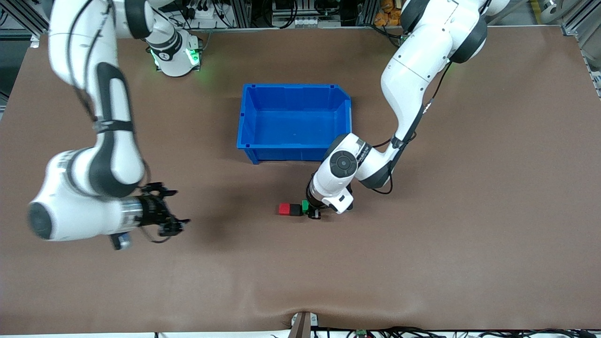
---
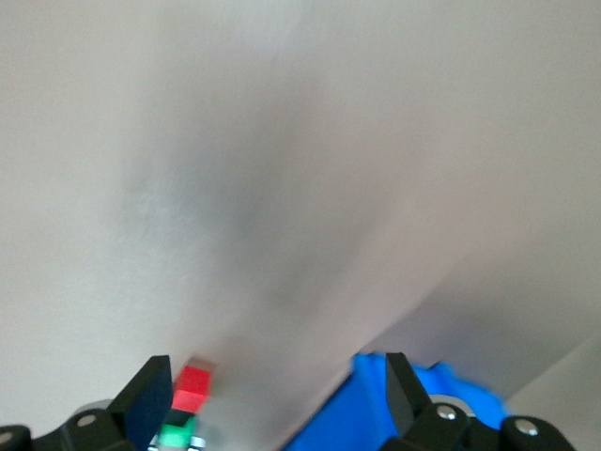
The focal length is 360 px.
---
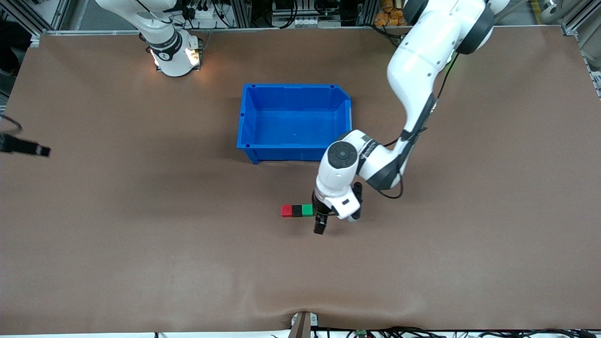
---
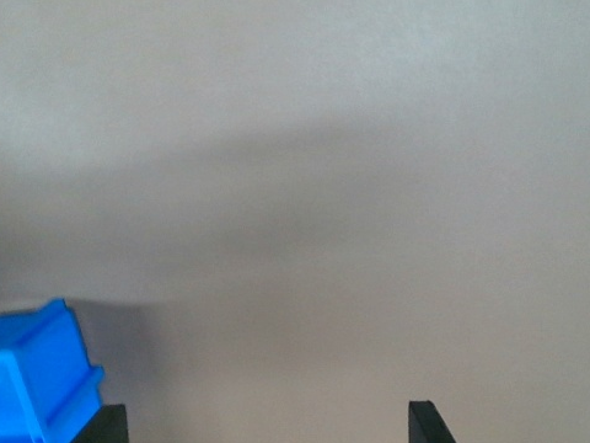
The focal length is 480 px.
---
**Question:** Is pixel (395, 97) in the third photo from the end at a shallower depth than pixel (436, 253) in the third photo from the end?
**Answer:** Yes

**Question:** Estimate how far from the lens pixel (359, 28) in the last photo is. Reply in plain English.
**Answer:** Its depth is about 0.544 meters.

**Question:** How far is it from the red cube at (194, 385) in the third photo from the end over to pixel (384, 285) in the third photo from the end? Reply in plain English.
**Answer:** 0.265 meters or so.

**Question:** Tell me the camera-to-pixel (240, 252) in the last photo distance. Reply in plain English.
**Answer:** Around 0.638 meters.

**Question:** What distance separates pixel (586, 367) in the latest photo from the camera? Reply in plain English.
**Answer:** About 0.623 meters from the camera.

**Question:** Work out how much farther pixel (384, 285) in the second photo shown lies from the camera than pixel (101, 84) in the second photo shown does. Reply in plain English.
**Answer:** About 0.138 meters further away.

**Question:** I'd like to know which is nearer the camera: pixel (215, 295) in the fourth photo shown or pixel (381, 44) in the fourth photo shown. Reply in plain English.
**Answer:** Going with pixel (381, 44) in the fourth photo shown.

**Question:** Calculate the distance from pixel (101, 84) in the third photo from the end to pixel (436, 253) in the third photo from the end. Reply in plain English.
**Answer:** roughly 0.352 meters

